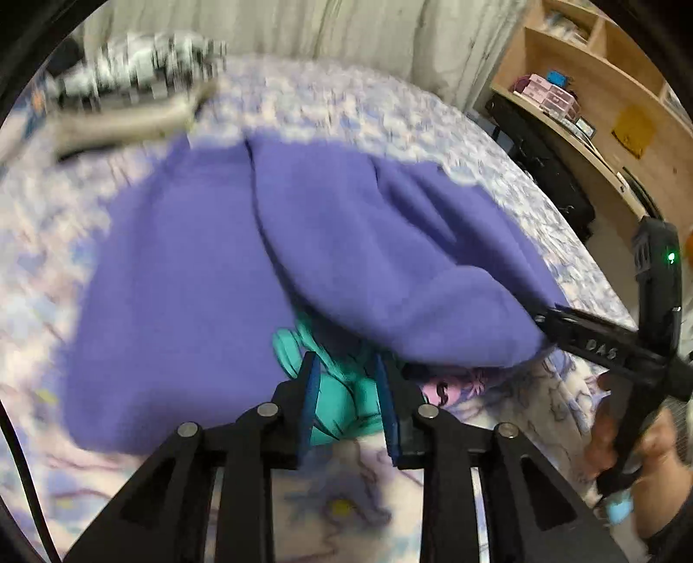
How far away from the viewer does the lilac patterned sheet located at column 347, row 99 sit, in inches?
21 in
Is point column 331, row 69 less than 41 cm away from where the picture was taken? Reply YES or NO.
NO
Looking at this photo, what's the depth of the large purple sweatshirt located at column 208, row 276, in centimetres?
16 cm
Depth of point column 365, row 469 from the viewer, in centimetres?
14 cm
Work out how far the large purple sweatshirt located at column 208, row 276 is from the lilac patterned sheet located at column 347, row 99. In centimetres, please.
60 cm
